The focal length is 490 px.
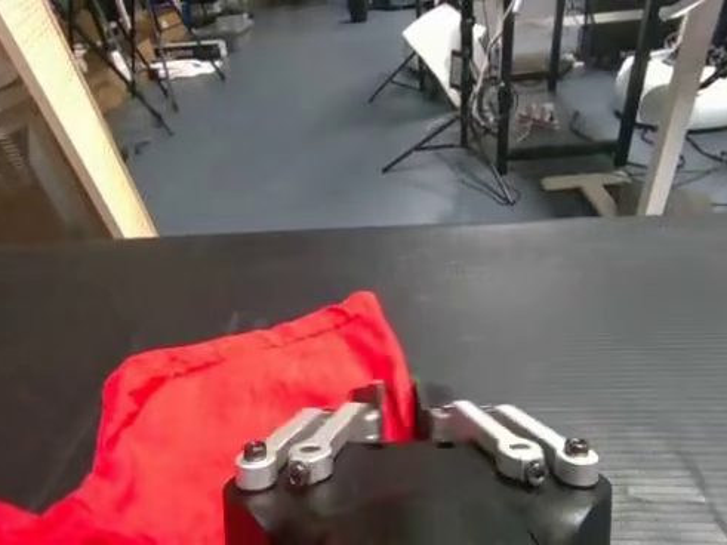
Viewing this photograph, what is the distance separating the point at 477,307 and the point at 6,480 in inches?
8.48

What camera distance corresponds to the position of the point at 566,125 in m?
2.111

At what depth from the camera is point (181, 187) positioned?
2.161 m

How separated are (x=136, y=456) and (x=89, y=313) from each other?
0.090m

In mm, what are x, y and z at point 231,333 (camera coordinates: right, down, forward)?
(-66, 31, 245)

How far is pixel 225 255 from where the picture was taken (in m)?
0.297

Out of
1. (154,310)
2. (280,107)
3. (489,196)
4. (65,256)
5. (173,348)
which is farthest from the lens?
(280,107)

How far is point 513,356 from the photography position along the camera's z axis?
0.212 meters

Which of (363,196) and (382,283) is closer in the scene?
(382,283)

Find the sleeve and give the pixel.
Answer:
[255, 393]

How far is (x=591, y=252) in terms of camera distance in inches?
10.09

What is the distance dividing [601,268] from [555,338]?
0.184 feet

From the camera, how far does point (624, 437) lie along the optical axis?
0.582 ft

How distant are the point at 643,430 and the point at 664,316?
2.54 inches

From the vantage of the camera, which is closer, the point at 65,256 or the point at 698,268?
the point at 698,268

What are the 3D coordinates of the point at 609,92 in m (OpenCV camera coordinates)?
(1.191, -0.870, 2.335)

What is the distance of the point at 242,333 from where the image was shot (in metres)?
0.240

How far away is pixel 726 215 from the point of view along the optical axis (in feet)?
0.870
